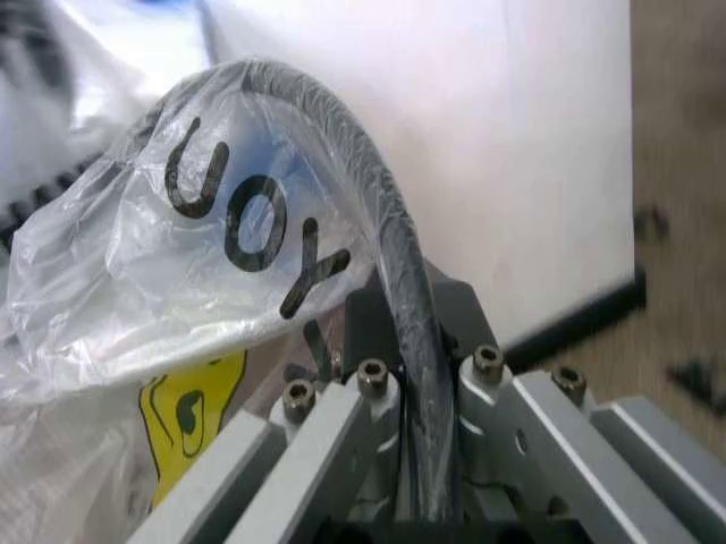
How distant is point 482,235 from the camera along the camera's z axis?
450 mm

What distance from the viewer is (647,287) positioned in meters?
0.571

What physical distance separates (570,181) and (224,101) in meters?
0.427

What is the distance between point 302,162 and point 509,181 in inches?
14.08

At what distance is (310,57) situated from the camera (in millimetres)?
350

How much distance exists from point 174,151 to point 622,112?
465 mm

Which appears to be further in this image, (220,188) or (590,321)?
(590,321)

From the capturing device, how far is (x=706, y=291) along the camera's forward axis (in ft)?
1.764

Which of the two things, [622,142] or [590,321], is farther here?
[590,321]

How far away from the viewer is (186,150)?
0.455 feet

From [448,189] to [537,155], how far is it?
0.104 m

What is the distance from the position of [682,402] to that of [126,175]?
2.024ft

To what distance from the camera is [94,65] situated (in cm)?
29.9

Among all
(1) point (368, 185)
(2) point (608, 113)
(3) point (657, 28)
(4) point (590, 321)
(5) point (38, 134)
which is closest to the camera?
(1) point (368, 185)

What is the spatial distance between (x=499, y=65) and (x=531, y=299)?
9.50 inches

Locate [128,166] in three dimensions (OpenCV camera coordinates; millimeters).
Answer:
(-95, -34, 151)

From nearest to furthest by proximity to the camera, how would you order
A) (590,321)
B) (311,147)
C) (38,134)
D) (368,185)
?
(368,185), (311,147), (38,134), (590,321)

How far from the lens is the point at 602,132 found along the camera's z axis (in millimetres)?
415

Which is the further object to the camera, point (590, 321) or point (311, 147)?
point (590, 321)

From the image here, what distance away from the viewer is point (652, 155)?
747 millimetres

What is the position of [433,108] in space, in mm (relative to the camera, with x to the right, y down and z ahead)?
(78, -130, 383)

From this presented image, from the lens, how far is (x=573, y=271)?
489 millimetres

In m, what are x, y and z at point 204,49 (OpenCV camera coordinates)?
(-0.121, -0.134, 0.290)
